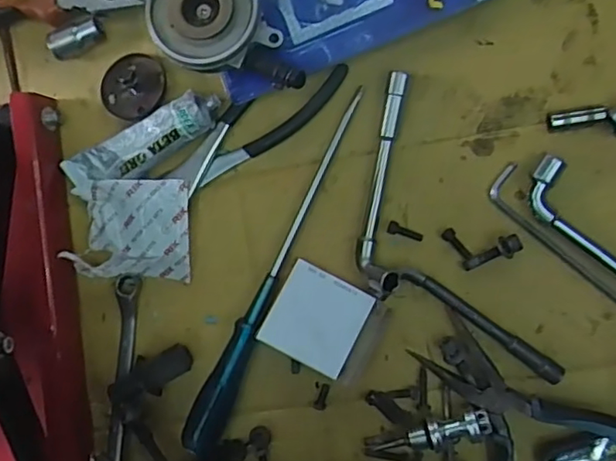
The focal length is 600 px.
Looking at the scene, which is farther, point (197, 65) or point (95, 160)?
point (95, 160)

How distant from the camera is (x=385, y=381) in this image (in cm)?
45.3

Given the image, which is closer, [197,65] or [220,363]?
[197,65]

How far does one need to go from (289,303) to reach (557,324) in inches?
7.73

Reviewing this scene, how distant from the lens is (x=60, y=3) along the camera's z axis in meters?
0.43

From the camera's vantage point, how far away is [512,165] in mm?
433

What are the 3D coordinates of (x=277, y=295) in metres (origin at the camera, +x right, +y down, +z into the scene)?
(-0.022, 0.047, 0.438)

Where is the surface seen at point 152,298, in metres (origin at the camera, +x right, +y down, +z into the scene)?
(-0.121, 0.053, 0.468)

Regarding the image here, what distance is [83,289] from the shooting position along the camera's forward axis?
0.47 meters

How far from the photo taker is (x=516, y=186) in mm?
432

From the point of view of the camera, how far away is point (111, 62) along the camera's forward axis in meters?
0.45

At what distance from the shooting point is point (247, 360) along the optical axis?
44.9cm

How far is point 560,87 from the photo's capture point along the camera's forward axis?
0.43 metres

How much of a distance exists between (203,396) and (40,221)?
176 millimetres

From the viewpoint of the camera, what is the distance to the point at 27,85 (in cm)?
46.9

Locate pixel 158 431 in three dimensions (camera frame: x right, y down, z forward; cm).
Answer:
(-11.7, 15.8, 47.1)

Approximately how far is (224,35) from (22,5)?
16.0cm

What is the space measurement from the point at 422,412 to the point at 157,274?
224 mm

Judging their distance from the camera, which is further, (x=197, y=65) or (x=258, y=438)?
(x=258, y=438)

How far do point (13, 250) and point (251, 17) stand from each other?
0.24 m

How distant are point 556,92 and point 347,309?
0.21m
